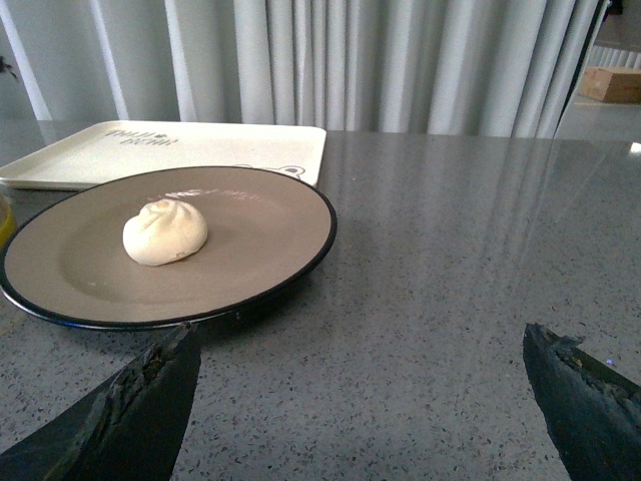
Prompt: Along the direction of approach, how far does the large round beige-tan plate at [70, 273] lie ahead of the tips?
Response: 13.6 cm

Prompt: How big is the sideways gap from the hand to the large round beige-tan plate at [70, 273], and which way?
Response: 17.0 cm to the left

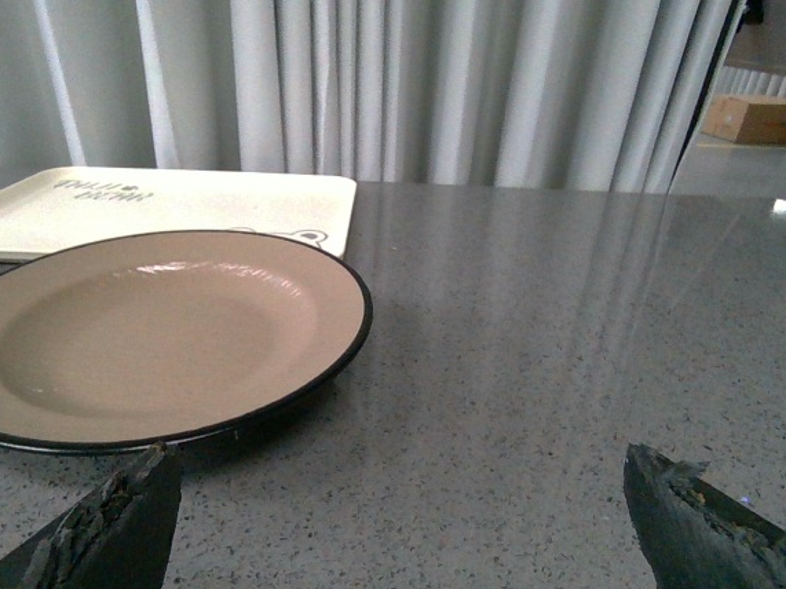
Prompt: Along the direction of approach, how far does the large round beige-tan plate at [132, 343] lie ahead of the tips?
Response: 19.5 cm

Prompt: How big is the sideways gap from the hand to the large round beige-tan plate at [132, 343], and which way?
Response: 13.1 cm to the left

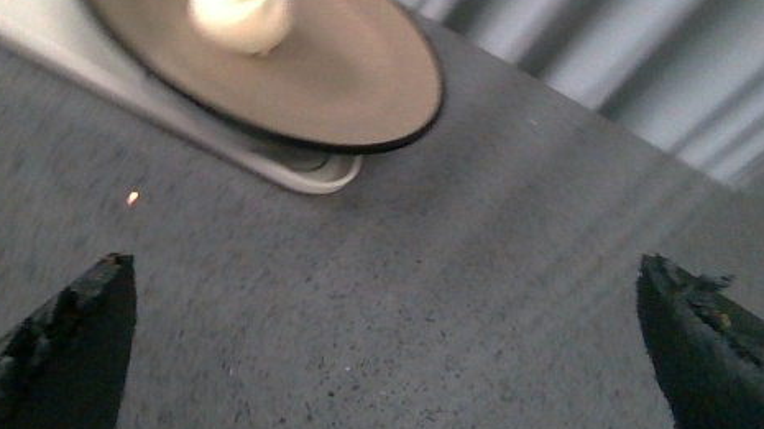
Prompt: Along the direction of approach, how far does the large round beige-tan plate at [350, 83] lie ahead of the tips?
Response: 29.5 cm

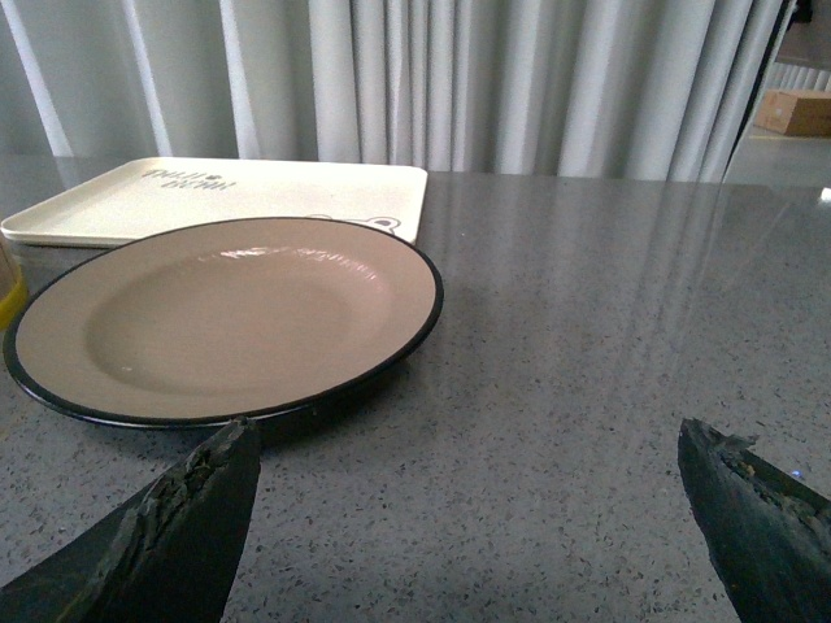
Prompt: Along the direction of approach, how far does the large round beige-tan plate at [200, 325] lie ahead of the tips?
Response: 19.2 cm

